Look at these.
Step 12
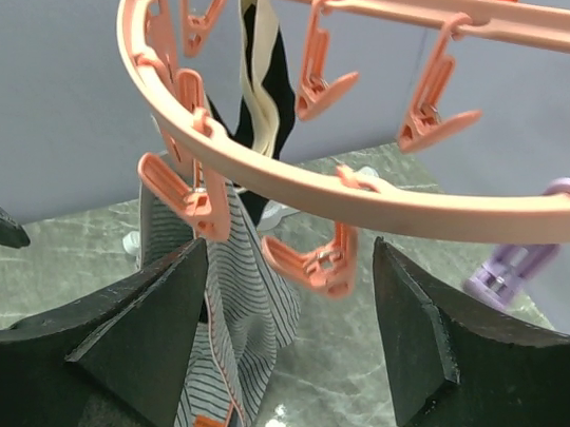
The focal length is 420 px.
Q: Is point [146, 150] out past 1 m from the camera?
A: No.
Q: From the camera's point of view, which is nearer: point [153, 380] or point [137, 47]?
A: Point [153, 380].
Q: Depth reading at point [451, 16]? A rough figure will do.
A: Approx. 0.15 m.
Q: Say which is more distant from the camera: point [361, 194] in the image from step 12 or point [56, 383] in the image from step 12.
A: Point [361, 194] in the image from step 12.
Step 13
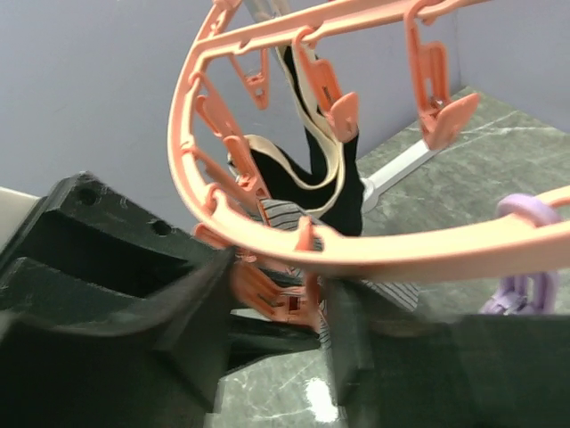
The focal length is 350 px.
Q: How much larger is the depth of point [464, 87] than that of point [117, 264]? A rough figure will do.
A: Approx. 0.50 m.
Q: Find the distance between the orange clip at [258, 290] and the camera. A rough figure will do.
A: Approx. 0.15 m.
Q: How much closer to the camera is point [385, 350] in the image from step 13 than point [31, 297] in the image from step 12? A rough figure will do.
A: 0.48 m.
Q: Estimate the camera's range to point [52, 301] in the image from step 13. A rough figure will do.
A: Approx. 0.12 m.
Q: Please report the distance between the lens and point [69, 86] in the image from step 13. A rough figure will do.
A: Approx. 0.45 m.
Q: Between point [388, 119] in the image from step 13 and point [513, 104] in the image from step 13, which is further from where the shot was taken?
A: Point [388, 119] in the image from step 13.
